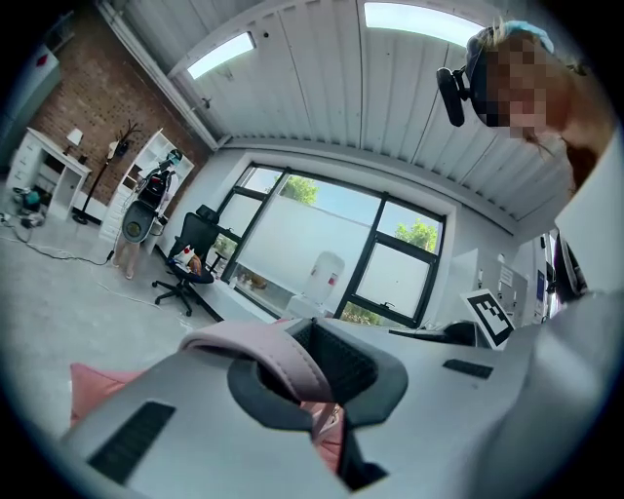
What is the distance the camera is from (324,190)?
7.974 ft

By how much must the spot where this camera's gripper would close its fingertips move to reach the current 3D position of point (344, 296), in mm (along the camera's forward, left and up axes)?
(1708, -411, -611)

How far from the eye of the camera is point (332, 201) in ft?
7.661

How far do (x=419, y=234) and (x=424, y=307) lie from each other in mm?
1039

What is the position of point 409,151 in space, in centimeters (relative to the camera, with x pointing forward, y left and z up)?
(160.7, -134.2, 128.9)

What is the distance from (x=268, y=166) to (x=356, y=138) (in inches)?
74.08

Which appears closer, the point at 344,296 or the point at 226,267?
the point at 344,296

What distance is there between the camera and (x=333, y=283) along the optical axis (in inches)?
55.14

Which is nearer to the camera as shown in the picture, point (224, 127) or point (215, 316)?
point (215, 316)

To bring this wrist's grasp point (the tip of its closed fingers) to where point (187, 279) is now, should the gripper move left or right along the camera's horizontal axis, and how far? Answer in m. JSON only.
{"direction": "left", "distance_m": 1.402}

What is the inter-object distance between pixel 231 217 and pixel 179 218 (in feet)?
4.155

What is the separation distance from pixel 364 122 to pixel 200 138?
349.5 cm

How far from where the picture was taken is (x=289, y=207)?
2456 millimetres

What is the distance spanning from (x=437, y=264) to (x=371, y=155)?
71.60 inches

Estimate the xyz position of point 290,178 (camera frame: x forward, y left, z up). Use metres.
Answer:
(2.659, 0.419, 1.269)

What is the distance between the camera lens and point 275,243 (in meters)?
2.308

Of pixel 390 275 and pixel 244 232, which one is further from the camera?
pixel 244 232

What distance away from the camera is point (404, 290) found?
171.5 centimetres

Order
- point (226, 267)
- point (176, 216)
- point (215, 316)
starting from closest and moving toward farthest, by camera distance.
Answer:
point (215, 316) → point (226, 267) → point (176, 216)

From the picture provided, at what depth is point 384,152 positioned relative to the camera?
6.049ft

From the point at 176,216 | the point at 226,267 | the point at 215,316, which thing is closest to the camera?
the point at 215,316

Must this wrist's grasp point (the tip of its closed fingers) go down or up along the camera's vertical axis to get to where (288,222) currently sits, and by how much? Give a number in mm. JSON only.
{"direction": "up", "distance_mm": 423}

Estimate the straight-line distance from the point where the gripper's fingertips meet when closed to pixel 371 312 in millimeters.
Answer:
1973

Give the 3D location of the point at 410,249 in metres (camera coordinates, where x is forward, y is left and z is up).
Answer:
(1.816, -1.362, -0.065)

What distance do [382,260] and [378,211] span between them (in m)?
0.733

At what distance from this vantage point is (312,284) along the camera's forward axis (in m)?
1.395

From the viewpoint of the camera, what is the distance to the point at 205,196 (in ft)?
8.240
